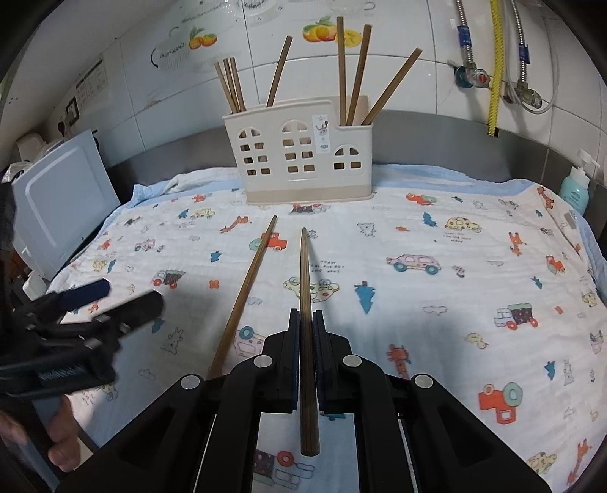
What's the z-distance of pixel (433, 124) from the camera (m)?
0.316 meters
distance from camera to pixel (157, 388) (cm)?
14.6 centimeters
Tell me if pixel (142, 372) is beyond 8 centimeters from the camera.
Yes
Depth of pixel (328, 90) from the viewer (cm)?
33.4 centimeters
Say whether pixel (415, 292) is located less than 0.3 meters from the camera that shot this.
Yes
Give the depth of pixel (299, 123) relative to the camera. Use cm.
24.9 centimeters
